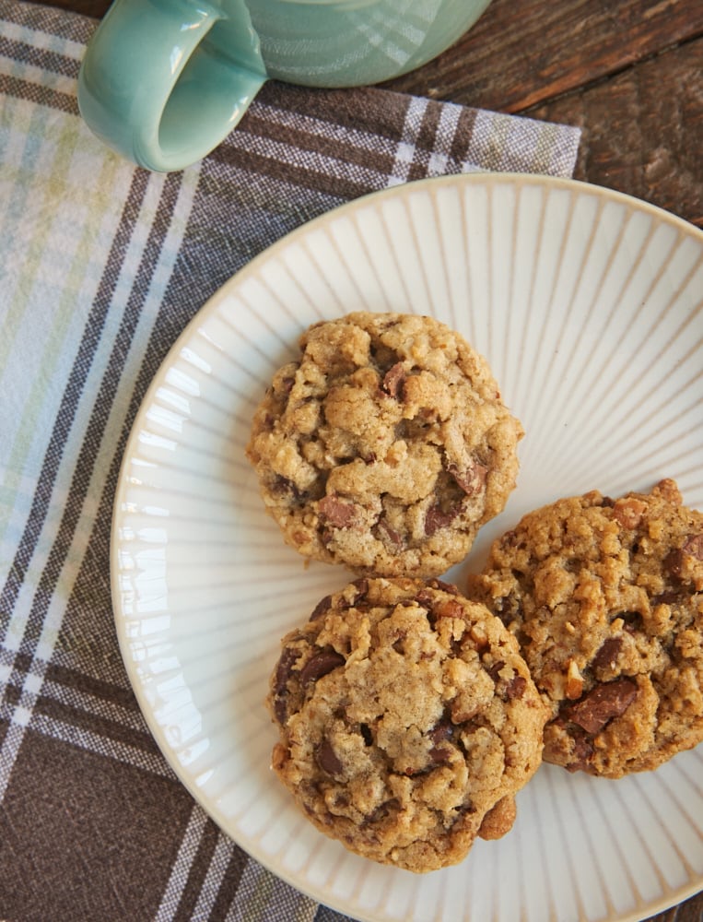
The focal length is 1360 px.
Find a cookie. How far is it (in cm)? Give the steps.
Location: (405, 721)
Endpoints: (356, 583), (455, 862)
Size in pixels = sqrt((455 - 356)**2 + (862 - 583)**2) = 296 px
Physical size ~ 7.3 cm
Depth = focal length * physical size / size in pixels = 1360 * 7.3 / 296 = 33.5 cm
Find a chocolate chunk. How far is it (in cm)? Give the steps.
Location: (602, 704)
Endpoints: (572, 722), (636, 685)
Size in pixels = sqrt((636 - 572)**2 + (722 - 685)**2) = 74 px
Physical size ~ 1.8 cm
Depth = focal length * physical size / size in pixels = 1360 * 1.8 / 74 = 33.1 cm
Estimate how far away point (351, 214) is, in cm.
36.8
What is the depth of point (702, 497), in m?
0.373
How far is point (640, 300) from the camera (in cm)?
37.6
